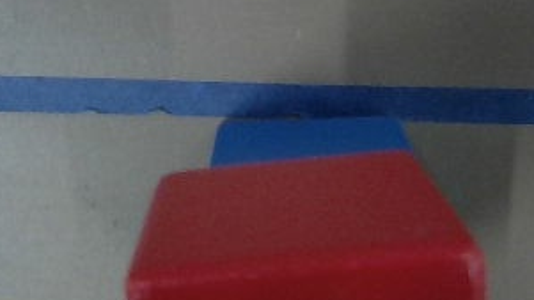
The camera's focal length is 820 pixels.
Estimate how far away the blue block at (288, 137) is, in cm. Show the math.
Real size ≈ 4.7 cm
Endpoints: (215, 143), (403, 130)
Size in the image = √((403 - 215)² + (143 - 130)²) = 188 px
Distance from the camera = focal length × real size / size in the image = 820 × 4.7 / 188 = 20.5 cm
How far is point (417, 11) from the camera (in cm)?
20.8
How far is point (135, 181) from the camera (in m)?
0.229
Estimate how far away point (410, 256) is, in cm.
11.7
